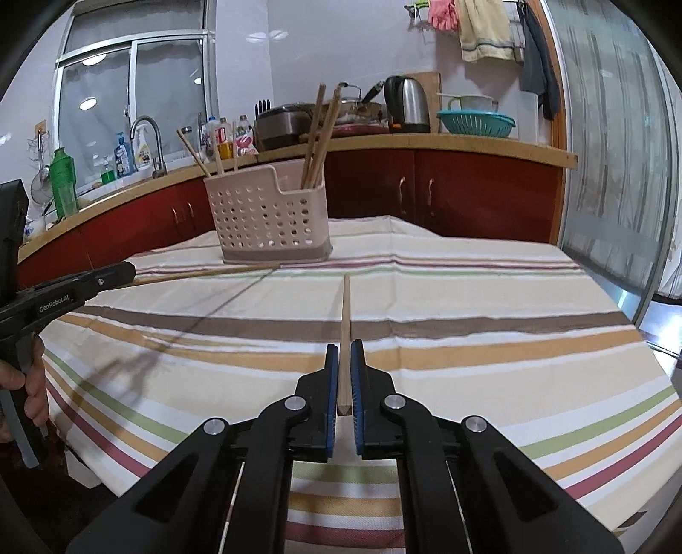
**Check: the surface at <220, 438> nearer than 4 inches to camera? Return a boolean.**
True

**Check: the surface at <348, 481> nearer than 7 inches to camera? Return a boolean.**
True

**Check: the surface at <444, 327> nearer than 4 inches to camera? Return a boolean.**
False

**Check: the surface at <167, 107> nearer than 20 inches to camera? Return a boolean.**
False

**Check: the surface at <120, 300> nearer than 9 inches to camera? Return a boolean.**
False

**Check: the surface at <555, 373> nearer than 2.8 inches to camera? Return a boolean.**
False

